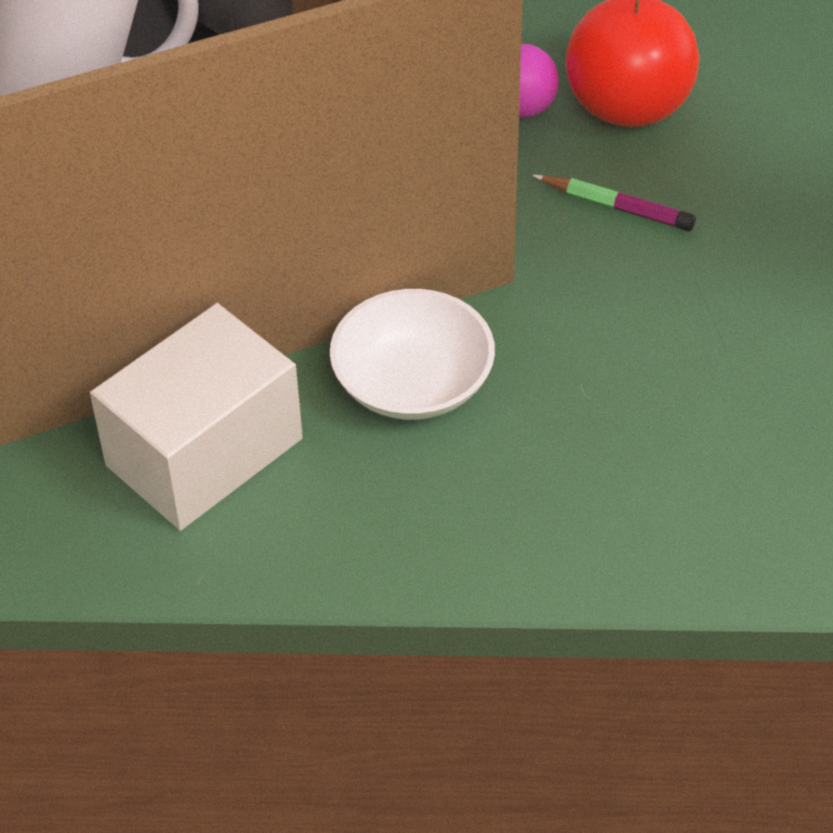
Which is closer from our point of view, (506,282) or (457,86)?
(457,86)

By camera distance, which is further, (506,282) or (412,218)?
(506,282)

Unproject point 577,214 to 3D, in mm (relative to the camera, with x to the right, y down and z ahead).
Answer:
(91, -115, 1161)

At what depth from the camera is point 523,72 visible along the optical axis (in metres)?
1.18

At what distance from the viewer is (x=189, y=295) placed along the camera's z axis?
1.03 m

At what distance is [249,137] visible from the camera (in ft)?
3.19

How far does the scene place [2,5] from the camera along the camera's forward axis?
995 mm

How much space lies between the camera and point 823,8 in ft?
4.17

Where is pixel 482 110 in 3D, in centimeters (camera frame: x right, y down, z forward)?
(3.3, -15.3, 102.0)

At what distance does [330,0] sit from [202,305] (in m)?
0.31

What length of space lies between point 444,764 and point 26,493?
0.94 metres

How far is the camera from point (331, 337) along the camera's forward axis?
110.3 cm

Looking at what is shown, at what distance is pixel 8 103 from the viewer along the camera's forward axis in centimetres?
90.2

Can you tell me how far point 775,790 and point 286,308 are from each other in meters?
0.99

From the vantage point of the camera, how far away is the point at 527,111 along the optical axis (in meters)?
1.19

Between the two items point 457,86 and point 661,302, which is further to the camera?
point 661,302

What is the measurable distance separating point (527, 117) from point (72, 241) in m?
0.33
